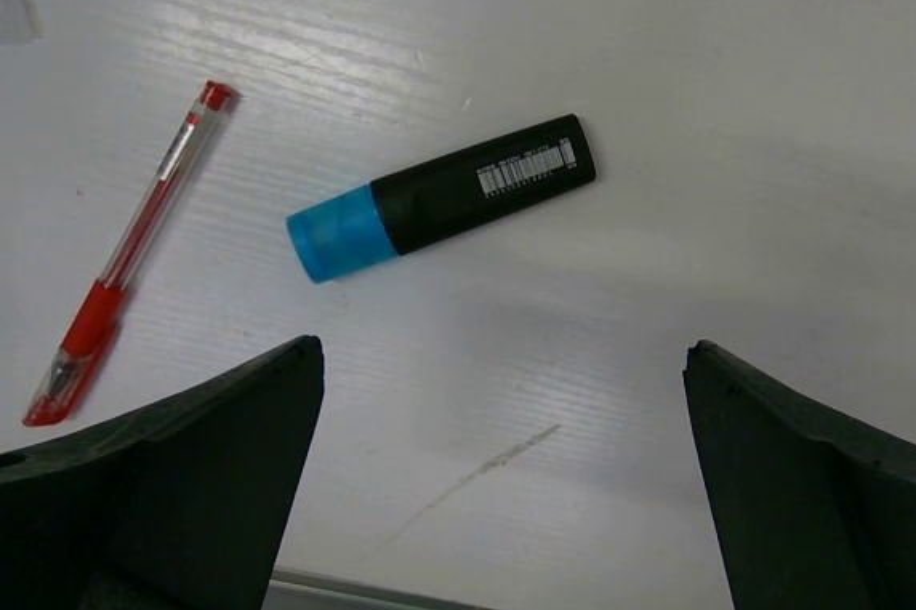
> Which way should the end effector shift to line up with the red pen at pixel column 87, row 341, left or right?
Left, judging by the image.
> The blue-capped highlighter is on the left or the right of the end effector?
left
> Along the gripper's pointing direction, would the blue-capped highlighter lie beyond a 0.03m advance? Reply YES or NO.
YES
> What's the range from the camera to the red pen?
Roughly 0.228m from the viewpoint.
